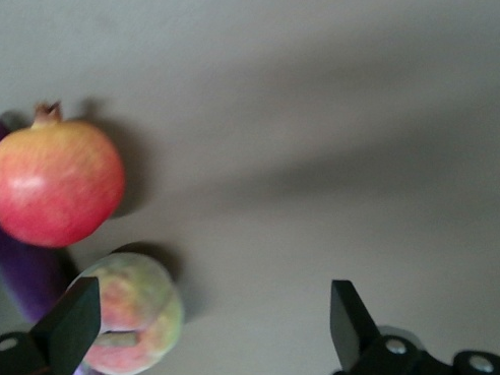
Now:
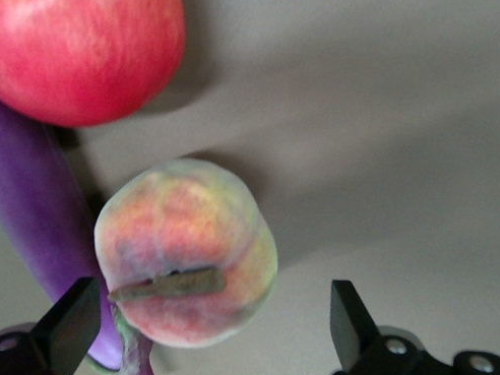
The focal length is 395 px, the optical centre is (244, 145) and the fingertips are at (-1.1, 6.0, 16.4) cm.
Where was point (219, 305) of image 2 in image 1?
[134, 353]
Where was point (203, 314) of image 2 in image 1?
[125, 358]
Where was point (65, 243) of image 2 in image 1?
[46, 301]
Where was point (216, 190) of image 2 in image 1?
[137, 283]
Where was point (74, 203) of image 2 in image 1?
[53, 275]
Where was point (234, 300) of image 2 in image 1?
[144, 350]
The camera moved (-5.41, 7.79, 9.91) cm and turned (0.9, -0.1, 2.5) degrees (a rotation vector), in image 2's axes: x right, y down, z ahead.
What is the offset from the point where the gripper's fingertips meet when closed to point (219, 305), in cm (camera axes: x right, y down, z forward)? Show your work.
In image 1: (134, 353)
Lens distortion: small
Without the rotation = (134, 353) rotated by (-0.9, 0.1, -2.5) degrees = (143, 366)
Disparity in x = 143 - 219 = -76 px
Pixels from centre = 143 - 244 = -101 px
Depth = (focal length × move right - pixels from centre × move ahead) / disparity = (395 × (-5.41) - (-101) × 9.91) / (-76) = (-2136.95 - (-1000.91)) / (-76) = -1136.04 / (-76) = 14.9 cm
Right of the camera = (x - centre x) × depth / focal length = (219 - 244) × 14.9 / 395 = -0.9 cm
Down from the camera = (y - centre y) × depth / focal length = (305 - 145) × 14.9 / 395 = 6.0 cm
From the fingertips = (right, down, depth) - fingertips = (-0.9, 6.0, 14.9) - (-1.1, 6.0, 16.4) = (0.2, 0.0, -1.5) cm
Would closing now pinch that exact spot? yes
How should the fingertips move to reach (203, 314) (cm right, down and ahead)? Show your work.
In image 1: (125, 358)
Lens distortion: small
Without the rotation = (125, 358) rotated by (-0.9, 0.1, -2.5) degrees = (134, 371)
Disparity in x = 134 - 203 = -69 px
Pixels from centre = 134 - 244 = -110 px
Depth = (focal length × move right - pixels from centre × move ahead) / disparity = (395 × (-5.41) - (-110) × 9.91) / (-69) = (-2136.95 - (-1090.1)) / (-69) = -1046.85 / (-69) = 15.2 cm
Right of the camera = (x - centre x) × depth / focal length = (203 - 244) × 15.2 / 395 = -1.6 cm
Down from the camera = (y - centre y) × depth / focal length = (314 - 145) × 15.2 / 395 = 6.5 cm
From the fingertips = (right, down, depth) - fingertips = (-1.6, 6.5, 15.2) - (-1.1, 6.0, 16.4) = (-0.5, 0.5, -1.2) cm
Would closing now pinch that exact spot? yes
